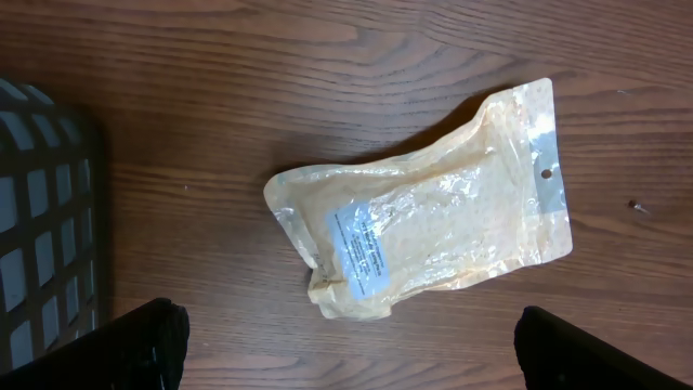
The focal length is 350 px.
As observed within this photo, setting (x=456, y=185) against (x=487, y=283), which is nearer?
(x=456, y=185)

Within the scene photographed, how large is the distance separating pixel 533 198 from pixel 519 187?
19 millimetres

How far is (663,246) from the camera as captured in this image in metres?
0.340

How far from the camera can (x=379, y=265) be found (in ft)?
0.873

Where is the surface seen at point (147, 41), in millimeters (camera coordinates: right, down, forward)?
(-142, -109, 247)

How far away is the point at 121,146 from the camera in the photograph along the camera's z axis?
0.261 meters

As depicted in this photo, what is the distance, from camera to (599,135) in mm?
305

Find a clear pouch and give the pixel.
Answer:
[428,221]

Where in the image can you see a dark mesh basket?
(43,249)

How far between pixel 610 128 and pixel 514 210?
0.118m

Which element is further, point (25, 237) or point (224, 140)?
point (224, 140)

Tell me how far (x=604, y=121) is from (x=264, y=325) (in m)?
0.346

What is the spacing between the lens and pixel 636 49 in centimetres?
29.2

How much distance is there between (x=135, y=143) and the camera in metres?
0.262

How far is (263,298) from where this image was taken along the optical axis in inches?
11.90

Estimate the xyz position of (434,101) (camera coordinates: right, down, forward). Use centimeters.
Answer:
(7.0, -7.5, 28.1)

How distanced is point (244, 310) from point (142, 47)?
0.719 ft

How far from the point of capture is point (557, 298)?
0.339m
